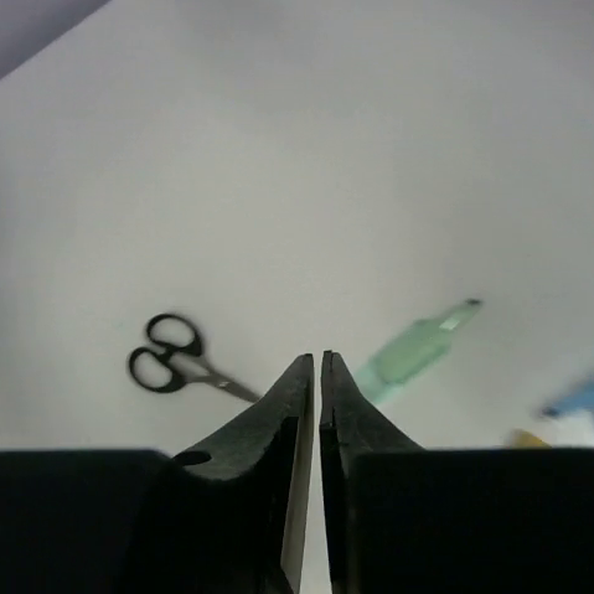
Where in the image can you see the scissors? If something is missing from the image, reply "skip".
x=172, y=360

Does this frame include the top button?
no

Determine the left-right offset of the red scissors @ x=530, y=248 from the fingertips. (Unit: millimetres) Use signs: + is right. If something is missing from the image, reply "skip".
skip

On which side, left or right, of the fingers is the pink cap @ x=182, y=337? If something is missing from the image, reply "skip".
skip

